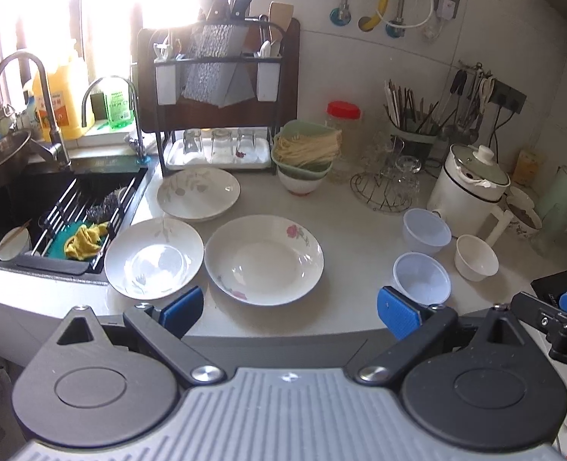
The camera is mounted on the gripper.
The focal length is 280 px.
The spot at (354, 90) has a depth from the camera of 73.7 centimetres.
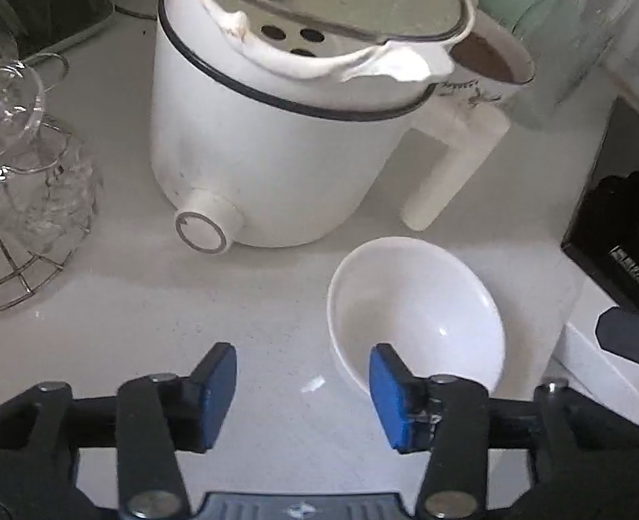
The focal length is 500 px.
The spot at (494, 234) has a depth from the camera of 43.3 centimetres.
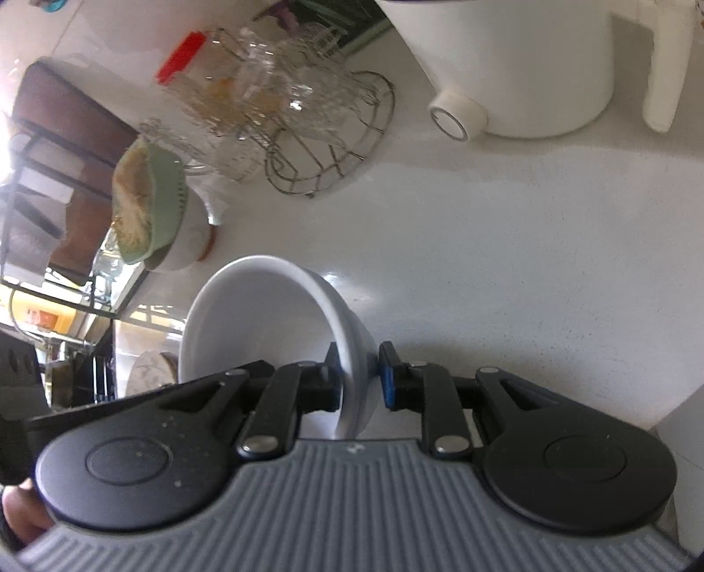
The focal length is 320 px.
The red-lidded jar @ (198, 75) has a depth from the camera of 31.9 centimetres.
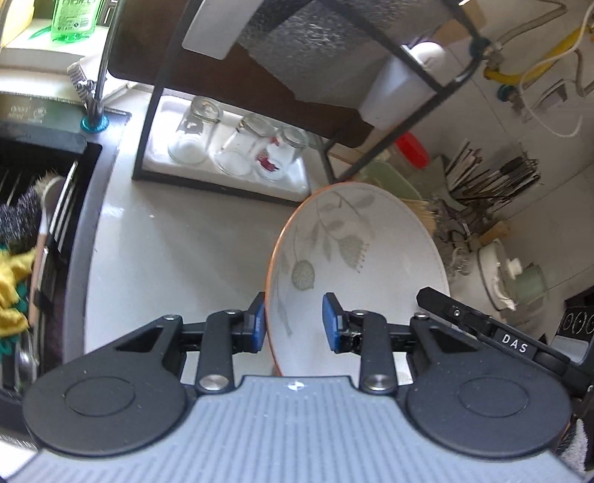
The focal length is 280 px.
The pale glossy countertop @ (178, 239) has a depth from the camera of 33.0 centimetres.
